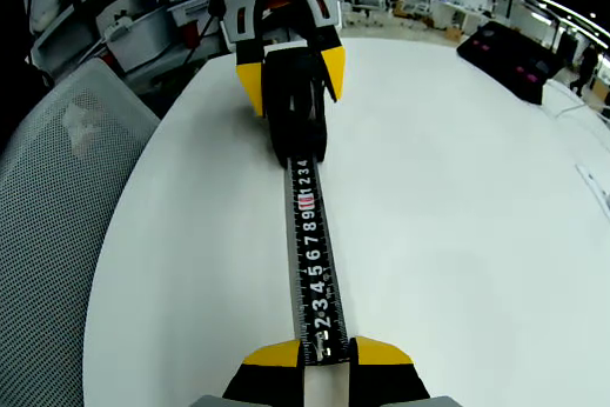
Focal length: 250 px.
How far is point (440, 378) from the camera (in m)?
0.106
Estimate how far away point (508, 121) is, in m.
0.242
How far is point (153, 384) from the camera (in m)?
0.102
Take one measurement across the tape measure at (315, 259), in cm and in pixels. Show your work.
Actual span ≈ 2.4 cm
Edge pixels: (291, 264), (331, 256)
Span in the image = √((331 - 291)² + (264 - 256)²) = 41 px
